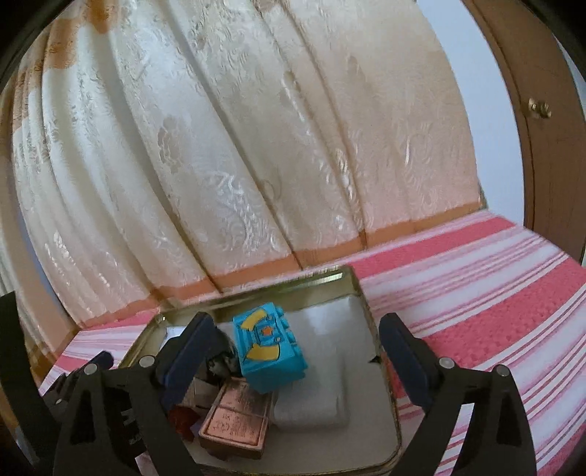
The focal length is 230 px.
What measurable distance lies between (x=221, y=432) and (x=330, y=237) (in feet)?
0.970

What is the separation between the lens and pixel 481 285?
0.621ft

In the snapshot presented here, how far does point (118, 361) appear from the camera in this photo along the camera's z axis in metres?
0.277

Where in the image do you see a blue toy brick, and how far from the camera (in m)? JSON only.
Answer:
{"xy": [269, 352], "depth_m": 0.143}

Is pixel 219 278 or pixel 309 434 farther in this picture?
pixel 219 278

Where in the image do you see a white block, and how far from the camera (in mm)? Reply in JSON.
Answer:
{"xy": [311, 406], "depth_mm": 129}

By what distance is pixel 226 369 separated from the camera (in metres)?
0.175

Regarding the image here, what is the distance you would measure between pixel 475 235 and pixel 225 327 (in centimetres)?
39.4

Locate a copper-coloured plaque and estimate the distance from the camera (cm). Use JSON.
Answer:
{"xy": [236, 417], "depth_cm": 12.2}

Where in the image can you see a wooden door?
[549,146]

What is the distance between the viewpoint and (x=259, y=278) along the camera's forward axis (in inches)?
14.87

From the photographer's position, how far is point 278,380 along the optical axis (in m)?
0.142

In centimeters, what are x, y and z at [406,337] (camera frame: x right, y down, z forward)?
(4.7, 3.6, 8.2)

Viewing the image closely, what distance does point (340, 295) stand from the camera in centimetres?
25.2

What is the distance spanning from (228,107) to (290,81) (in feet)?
0.337

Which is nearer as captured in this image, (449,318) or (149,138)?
(449,318)

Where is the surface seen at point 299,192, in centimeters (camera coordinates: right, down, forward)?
(0.5, -8.7, 31.9)

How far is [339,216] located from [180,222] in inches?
10.13

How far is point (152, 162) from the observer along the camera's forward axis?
29.4 cm

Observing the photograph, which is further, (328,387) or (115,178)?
(115,178)

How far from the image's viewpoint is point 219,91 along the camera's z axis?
0.269 m
